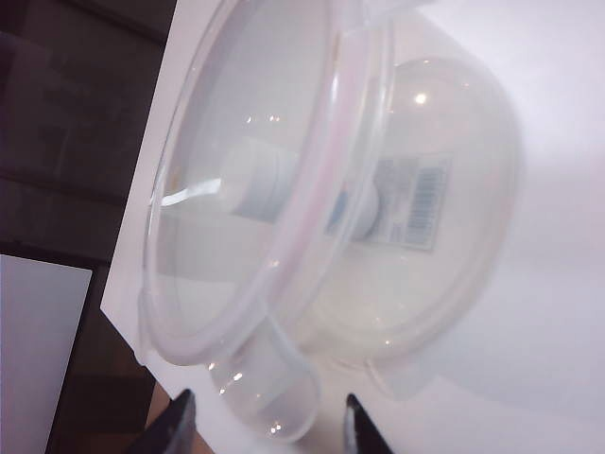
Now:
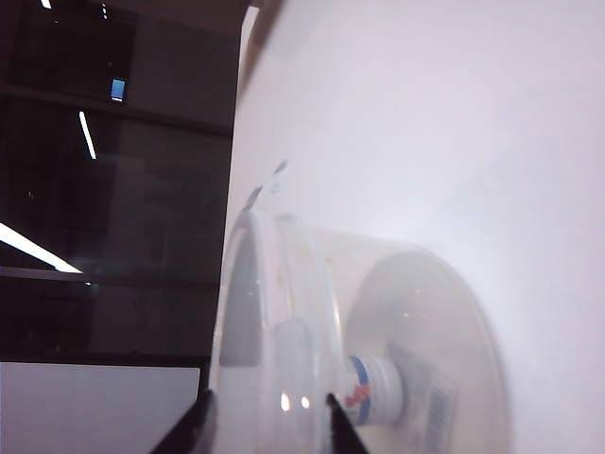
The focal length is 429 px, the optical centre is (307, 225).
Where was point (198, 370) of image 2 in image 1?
[89, 271]
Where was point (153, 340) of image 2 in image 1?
[38, 245]
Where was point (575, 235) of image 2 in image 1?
out of view
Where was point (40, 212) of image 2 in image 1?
out of view
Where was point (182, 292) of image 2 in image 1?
[79, 199]
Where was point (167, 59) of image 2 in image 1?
out of view
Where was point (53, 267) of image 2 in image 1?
out of view
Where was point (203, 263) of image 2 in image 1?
[107, 172]
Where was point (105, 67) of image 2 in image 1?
out of view
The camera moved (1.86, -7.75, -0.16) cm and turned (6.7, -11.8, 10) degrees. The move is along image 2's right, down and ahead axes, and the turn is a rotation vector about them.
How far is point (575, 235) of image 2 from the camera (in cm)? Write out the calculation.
In image 1: out of view, so can't triangulate
Depth by eye ≈ 13.1 cm
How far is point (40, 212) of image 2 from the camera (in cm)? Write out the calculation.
In image 1: out of view, so can't triangulate
Depth by eye ≈ 242.1 cm
